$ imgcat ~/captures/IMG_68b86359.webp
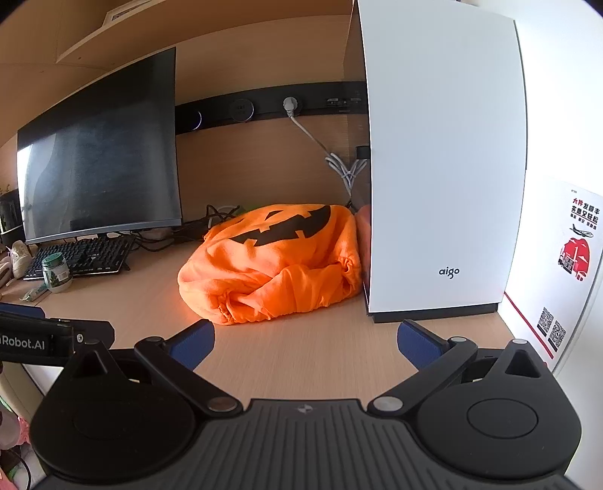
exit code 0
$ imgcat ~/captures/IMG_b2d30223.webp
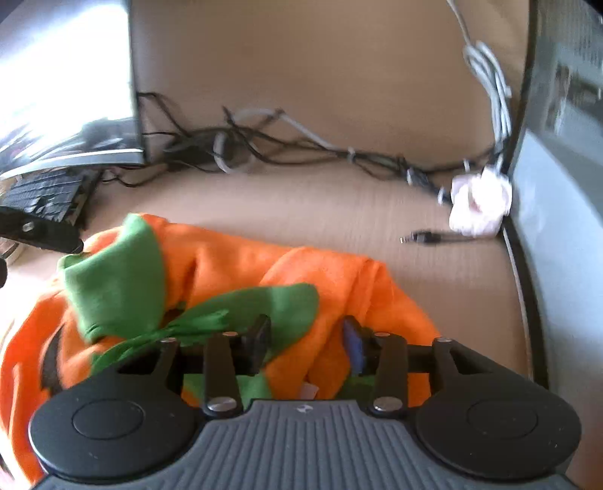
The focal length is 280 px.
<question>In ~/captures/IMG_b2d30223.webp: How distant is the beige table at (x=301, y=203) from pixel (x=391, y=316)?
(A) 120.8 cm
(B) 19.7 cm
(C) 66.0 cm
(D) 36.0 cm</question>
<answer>B</answer>
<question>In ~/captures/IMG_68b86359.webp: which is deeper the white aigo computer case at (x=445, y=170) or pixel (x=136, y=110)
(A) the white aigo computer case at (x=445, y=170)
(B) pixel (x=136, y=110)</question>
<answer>B</answer>
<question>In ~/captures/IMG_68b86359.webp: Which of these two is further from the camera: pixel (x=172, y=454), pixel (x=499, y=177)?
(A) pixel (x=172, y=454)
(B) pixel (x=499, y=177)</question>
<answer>B</answer>
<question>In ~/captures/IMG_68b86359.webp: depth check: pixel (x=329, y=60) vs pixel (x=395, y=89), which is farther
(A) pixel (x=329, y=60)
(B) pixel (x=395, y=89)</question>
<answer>A</answer>
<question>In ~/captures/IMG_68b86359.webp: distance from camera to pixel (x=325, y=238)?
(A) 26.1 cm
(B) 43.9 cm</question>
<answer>B</answer>
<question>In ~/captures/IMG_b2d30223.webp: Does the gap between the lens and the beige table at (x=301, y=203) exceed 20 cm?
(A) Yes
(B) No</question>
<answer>A</answer>
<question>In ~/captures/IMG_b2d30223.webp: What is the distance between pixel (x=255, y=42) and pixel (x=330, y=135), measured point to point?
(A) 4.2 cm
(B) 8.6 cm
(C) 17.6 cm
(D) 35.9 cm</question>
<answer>C</answer>
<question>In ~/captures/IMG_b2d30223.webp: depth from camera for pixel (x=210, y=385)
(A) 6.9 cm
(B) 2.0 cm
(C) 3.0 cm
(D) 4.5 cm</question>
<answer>A</answer>
